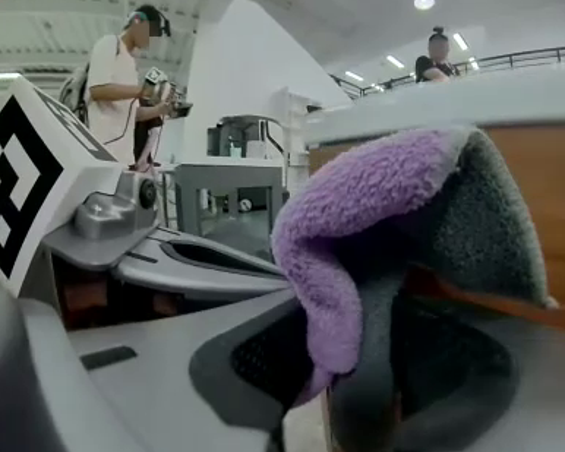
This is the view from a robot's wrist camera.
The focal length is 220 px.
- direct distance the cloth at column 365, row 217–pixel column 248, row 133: 2.47 metres
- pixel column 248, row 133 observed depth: 2.29 metres
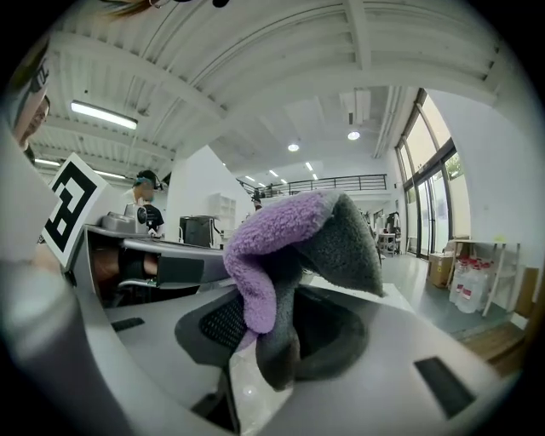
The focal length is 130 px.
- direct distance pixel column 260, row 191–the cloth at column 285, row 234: 6.92 metres
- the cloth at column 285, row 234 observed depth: 0.06 metres
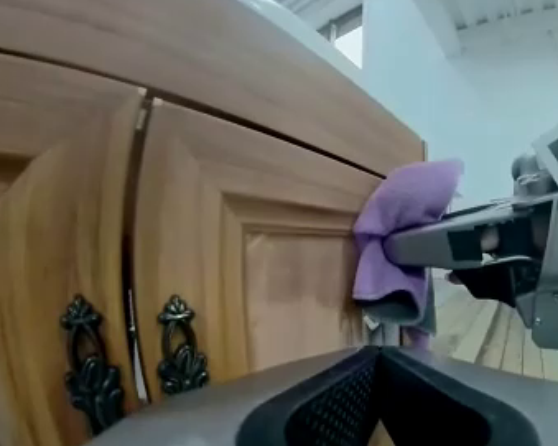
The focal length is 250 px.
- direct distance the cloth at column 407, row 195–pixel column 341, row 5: 5.04 metres
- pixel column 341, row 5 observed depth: 3.46 metres
